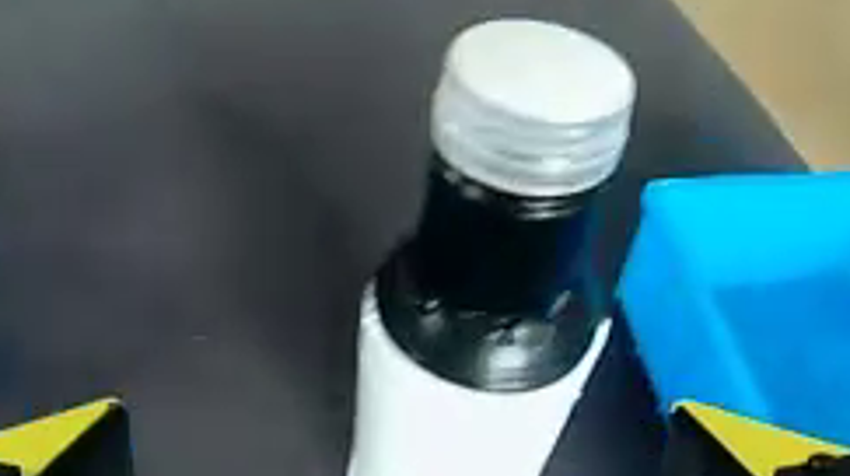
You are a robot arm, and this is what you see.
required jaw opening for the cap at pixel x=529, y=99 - 3.9 cm
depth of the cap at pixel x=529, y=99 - 14.1 cm
